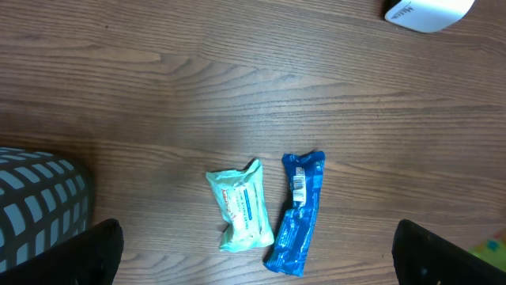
[request] Tell me the horizontal and vertical moves to align the end effector with the white barcode scanner. (Unit: cm) Roughly is fine. Tell me briefly.
[reply] 23 centimeters right and 8 centimeters up.
[request] How far must you still advance to be level with the packet located at [236, 184] (cm)? Roughly is fine. Tell me briefly.
[reply] Looks like 22 centimeters.
[request] If the hand keeps moving straight where it points, how far until the fingertips are level with the white barcode scanner (cm)? Roughly is fine. Tell me briefly.
[reply] Roughly 31 centimeters ahead of the tips.
